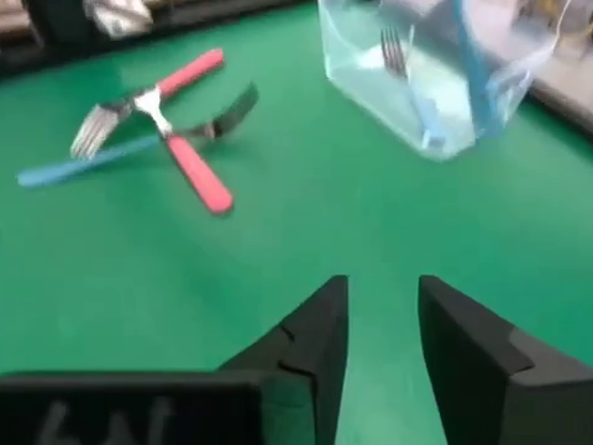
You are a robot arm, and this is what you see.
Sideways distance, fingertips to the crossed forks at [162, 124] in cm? 17.6 to the left
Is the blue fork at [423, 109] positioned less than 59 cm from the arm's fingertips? yes
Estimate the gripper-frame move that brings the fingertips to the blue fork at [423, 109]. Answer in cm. 5.3 to the right; 2.8 up; 25.6 forward
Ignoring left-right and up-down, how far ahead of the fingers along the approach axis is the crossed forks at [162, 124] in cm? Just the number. 26.7
